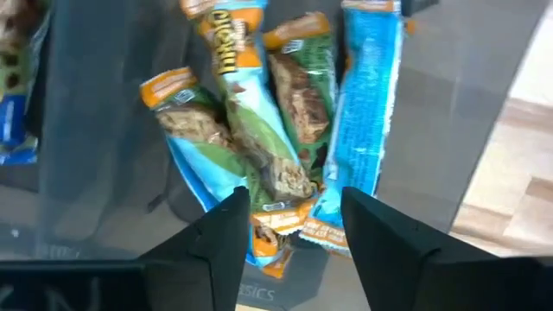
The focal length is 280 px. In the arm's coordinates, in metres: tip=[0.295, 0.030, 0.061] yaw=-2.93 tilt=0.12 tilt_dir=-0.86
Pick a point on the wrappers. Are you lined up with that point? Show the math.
Wrappers: at (260, 147)
Spot straight below the gripper: (300, 172)
Error right in the picture: about -0.020 m
Error up in the picture: about 0.012 m
Picture right, in the arm's axes = (cos(yaw), sin(yaw)) = (cos(-2.93), sin(-2.93)) = (-0.978, -0.210)
Picture up, in the arm's axes = (-sin(yaw), cos(yaw)) = (0.210, -0.978)
Move = error right * picture right + error up * picture up = -0.020 * (-0.978, -0.210) + 0.012 * (0.210, -0.978) = (0.022, -0.008) m
New position = tip + move = (0.295, 0.030) + (0.022, -0.008) = (0.317, 0.022) m
Length of the move = sqrt(0.022^2 + (-0.008)^2) = 0.023 m
Lined up (within 0.02 m)? 0.023 >= 0.02, so no
